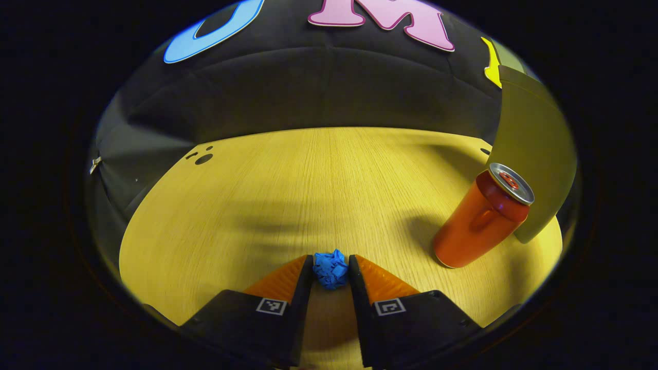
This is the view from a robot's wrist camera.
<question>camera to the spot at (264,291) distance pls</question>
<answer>77 millimetres</answer>
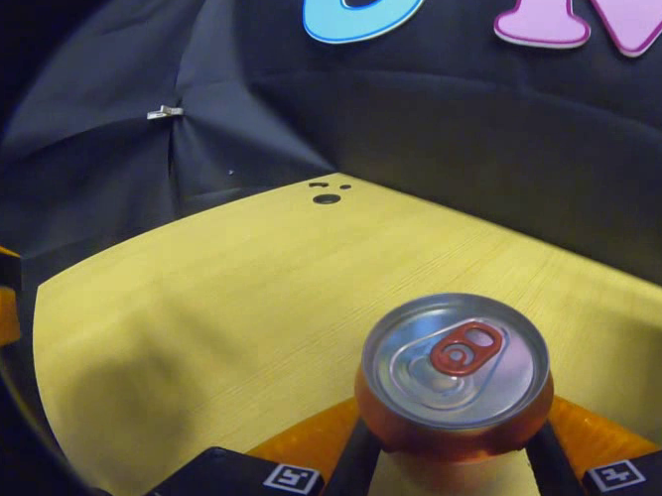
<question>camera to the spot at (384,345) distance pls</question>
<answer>94 millimetres</answer>
